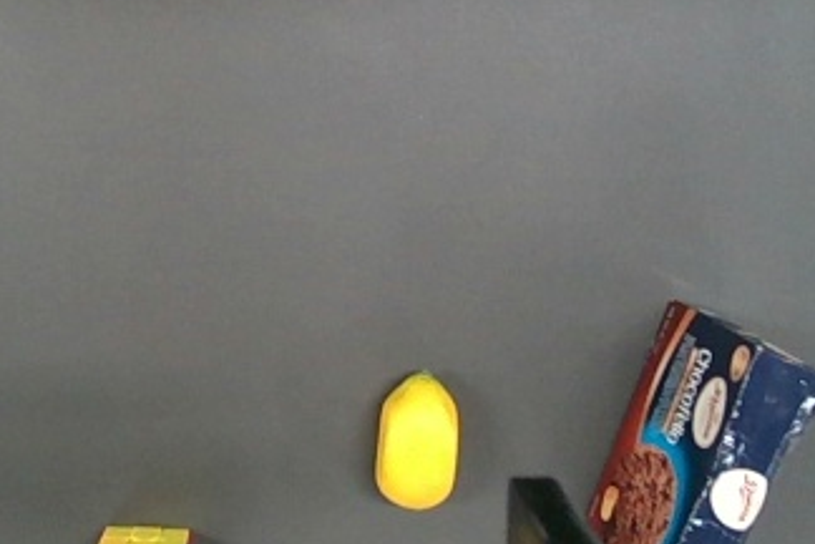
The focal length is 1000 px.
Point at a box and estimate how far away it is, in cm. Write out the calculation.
Location: (723, 401)
Edge pixels: (622, 427), (766, 492)
Size in the image = sqrt((766 - 622)**2 + (492 - 427)**2) = 158 px
Real size ~ 8.9 cm
Distance = focal length * real size / size in the image = 1000 * 8.9 / 158 = 56.3 cm
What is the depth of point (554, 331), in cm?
60.4
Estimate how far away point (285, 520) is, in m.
0.62
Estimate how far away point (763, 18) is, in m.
0.59
